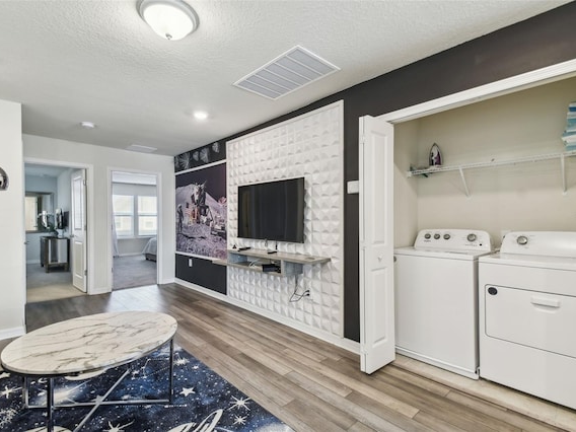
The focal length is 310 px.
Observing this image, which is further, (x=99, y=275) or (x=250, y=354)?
(x=99, y=275)

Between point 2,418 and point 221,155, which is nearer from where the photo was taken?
point 2,418

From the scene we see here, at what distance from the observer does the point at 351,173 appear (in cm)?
295

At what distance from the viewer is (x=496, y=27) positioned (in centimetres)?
205

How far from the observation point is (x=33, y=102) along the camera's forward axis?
3.30 meters

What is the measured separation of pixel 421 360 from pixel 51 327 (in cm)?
289

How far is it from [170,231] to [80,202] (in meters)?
1.58

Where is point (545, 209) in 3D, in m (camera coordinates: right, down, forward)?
(2.09, -0.05, 2.50)

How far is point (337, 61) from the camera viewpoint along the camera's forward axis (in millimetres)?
2446

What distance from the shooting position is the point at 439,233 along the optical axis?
9.60 ft

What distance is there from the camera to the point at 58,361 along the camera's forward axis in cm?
162

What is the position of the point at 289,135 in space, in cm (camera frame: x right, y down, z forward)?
(2, -95, 358)

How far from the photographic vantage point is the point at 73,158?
195 inches

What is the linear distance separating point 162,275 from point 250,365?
12.6 ft

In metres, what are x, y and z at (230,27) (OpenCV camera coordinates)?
(-0.38, -1.24, 2.02)

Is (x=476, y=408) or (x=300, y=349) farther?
(x=300, y=349)

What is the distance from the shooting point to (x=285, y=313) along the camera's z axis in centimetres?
363

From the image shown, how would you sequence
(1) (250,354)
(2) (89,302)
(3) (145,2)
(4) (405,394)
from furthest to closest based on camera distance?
(2) (89,302) > (1) (250,354) > (4) (405,394) > (3) (145,2)

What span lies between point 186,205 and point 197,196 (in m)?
0.45

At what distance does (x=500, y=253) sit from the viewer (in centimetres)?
246

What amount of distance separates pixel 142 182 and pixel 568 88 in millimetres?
10156

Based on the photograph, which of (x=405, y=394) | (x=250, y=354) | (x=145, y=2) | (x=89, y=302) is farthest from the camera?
(x=89, y=302)

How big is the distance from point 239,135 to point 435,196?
274 cm
